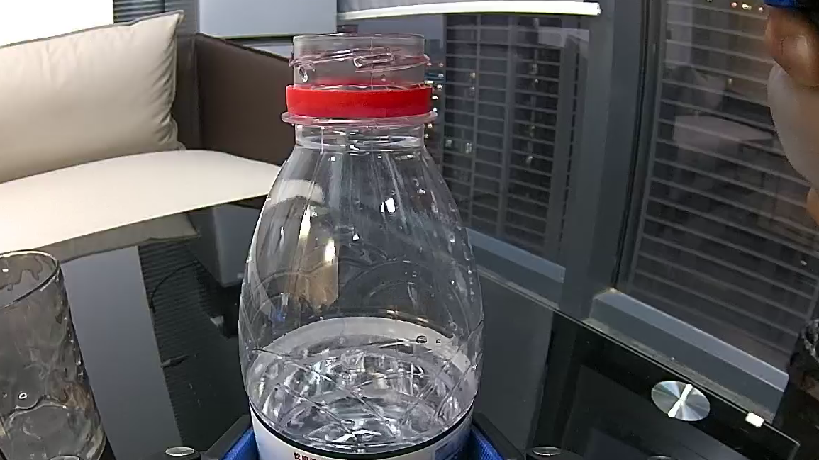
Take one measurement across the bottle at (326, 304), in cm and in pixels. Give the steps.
True size ≈ 5.5 cm
Opposite edges: (240, 304), (481, 304)
Size in the image = 481 - 240 = 241 px
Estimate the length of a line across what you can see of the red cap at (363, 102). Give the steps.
True size ≈ 3.0 cm
Opposite edges: (287, 102), (432, 102)
Size in the image = 432 - 287 = 145 px
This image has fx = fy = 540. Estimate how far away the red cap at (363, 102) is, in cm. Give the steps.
Distance = focal length × true size / size in the image = 540 × 3.0 / 145 = 11.2 cm
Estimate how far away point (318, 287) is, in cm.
10.8
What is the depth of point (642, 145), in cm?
114.9
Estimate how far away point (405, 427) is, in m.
0.109
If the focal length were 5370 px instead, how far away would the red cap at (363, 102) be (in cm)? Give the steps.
Distance = focal length × true size / size in the image = 5370 × 3.0 / 145 = 111.1 cm
